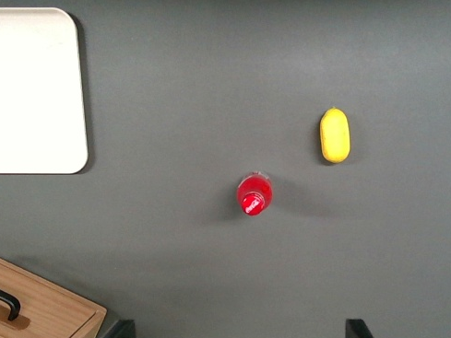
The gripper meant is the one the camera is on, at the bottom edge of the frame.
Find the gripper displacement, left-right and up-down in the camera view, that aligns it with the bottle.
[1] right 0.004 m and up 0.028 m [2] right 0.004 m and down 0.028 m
[1] right 0.004 m and up 0.028 m
